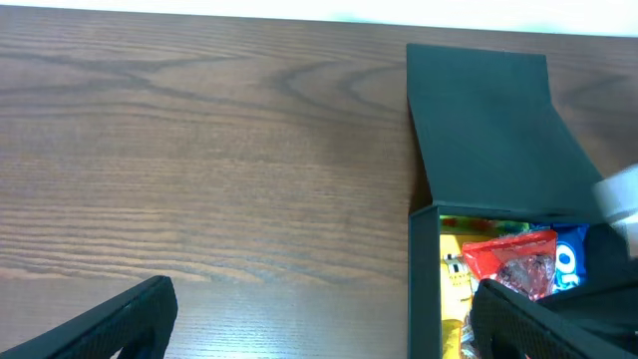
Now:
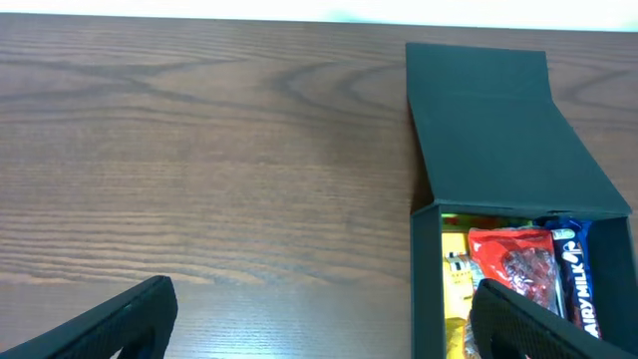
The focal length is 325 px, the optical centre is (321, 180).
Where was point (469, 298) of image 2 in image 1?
[466, 300]
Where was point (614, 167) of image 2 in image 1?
[612, 171]
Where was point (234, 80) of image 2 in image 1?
[235, 77]
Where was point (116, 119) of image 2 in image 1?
[115, 114]
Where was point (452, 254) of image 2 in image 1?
[450, 256]
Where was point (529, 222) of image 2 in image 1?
[526, 225]
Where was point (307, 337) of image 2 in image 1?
[303, 336]
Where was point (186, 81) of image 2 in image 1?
[186, 78]
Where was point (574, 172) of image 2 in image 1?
[572, 175]
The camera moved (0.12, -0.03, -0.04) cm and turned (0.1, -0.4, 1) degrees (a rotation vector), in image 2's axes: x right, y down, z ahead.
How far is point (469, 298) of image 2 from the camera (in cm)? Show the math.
Match in image 1: (466, 300)
Lens distortion: small
Corrected for the turn = (466, 300) rotated by (-0.1, 0.4, -1) degrees = (471, 298)
Shift in x = 471 - 469 = 2 px, too small to triangulate
Depth by eye: about 32.5 cm
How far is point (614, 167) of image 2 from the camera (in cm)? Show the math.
Match in image 1: (612, 171)
Lens distortion: small
Corrected for the turn = (612, 171) rotated by (-0.1, 0.4, -1) degrees = (616, 166)
Shift in x = 616 - 614 = 2 px, too small to triangulate
Depth by eye: about 41.9 cm
